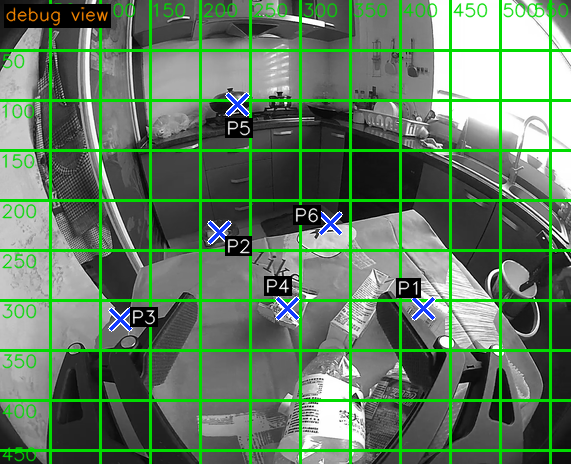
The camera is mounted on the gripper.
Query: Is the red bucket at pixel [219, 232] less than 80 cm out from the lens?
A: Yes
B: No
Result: B: No
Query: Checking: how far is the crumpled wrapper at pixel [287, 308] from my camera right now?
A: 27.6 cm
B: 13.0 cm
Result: A: 27.6 cm
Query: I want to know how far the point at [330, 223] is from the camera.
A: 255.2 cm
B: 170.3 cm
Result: B: 170.3 cm
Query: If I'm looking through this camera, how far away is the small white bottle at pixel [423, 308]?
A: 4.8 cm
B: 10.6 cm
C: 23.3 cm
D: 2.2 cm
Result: C: 23.3 cm
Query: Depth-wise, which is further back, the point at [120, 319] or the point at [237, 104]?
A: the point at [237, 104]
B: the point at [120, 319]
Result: A: the point at [237, 104]
